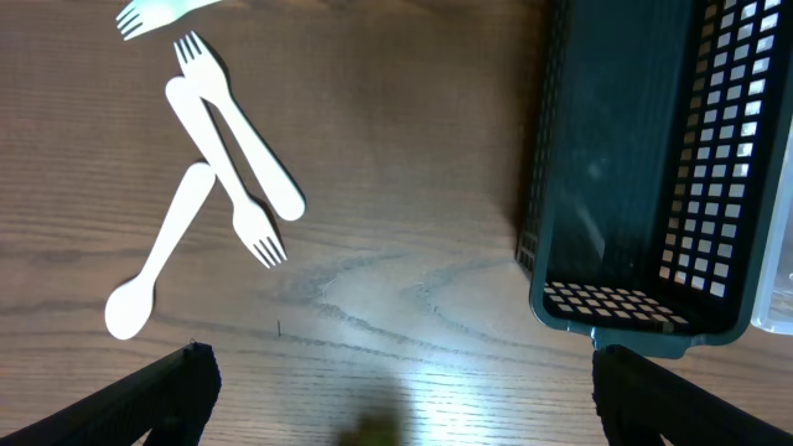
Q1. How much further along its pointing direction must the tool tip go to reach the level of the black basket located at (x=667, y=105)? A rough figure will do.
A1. 24 centimeters.

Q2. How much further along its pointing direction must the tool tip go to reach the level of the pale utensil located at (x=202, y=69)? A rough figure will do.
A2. 25 centimeters.

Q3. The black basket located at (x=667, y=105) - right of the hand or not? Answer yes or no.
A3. Yes.

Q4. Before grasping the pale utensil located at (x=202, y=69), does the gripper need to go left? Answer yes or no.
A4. Yes.

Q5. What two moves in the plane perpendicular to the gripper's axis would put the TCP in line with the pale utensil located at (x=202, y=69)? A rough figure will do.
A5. 15 centimeters left / 4 centimeters up.

